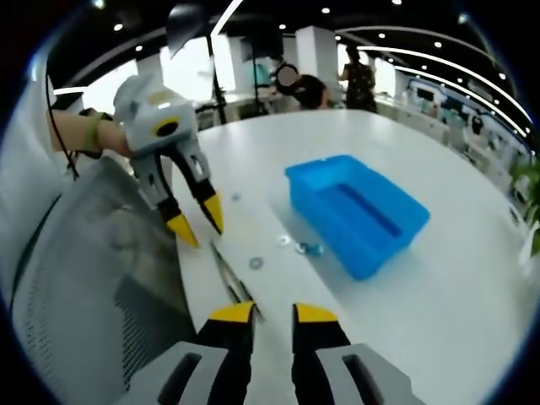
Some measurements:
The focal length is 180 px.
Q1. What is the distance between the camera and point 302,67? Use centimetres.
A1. 298.8 centimetres

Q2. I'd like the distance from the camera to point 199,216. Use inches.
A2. 10.2 inches

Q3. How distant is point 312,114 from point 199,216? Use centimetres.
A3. 76.3 centimetres

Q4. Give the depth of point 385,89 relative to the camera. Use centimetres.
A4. 359.0 centimetres

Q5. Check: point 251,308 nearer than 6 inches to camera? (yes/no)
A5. yes

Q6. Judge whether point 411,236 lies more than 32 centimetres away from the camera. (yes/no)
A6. no

